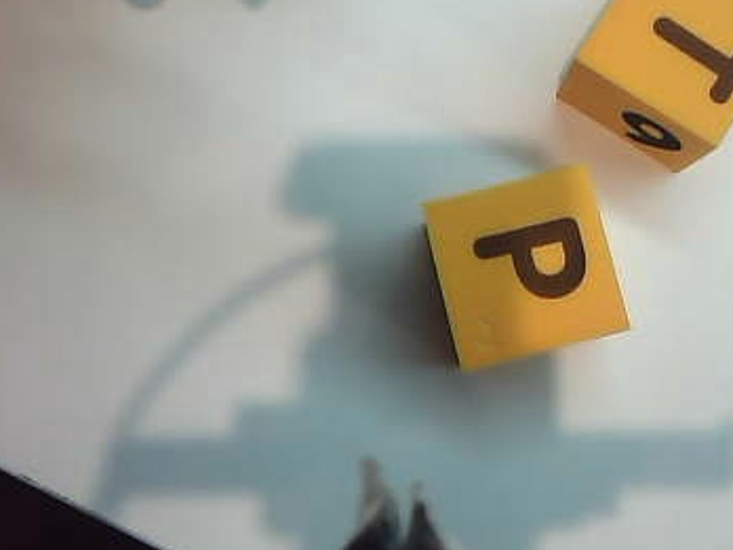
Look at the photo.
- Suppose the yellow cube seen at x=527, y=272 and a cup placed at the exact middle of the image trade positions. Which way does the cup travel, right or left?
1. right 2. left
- 1.
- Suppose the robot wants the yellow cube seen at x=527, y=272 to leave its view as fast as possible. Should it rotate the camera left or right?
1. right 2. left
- 2.
